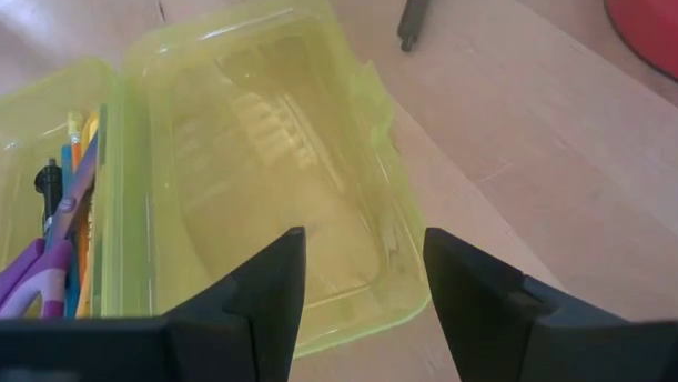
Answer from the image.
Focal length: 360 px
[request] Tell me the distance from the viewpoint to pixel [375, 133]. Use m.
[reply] 0.201
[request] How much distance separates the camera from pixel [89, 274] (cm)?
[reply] 18.6
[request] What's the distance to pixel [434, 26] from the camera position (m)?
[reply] 0.221
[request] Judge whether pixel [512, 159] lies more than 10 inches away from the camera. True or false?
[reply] False.
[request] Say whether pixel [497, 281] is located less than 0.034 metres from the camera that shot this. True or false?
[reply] False.
